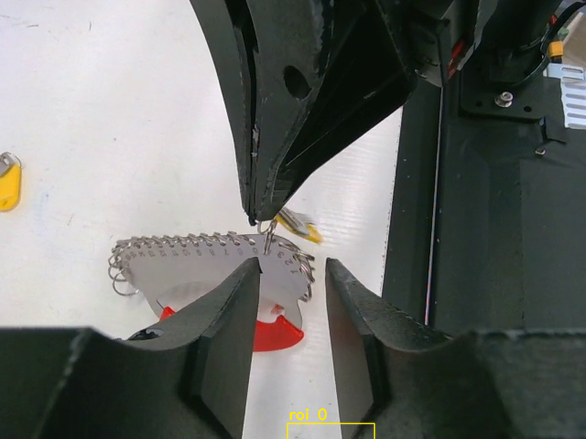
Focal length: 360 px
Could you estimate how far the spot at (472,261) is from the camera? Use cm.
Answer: around 26.9 cm
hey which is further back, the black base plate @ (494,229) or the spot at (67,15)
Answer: the spot at (67,15)
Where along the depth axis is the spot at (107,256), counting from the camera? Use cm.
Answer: around 29.3 cm
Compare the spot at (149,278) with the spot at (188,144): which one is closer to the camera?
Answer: the spot at (149,278)
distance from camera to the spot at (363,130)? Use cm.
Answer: around 13.9 cm
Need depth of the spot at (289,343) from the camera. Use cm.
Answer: around 24.6 cm
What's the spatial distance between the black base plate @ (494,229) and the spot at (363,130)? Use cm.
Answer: around 19.2 cm
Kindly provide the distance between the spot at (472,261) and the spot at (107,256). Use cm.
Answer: around 28.9 cm
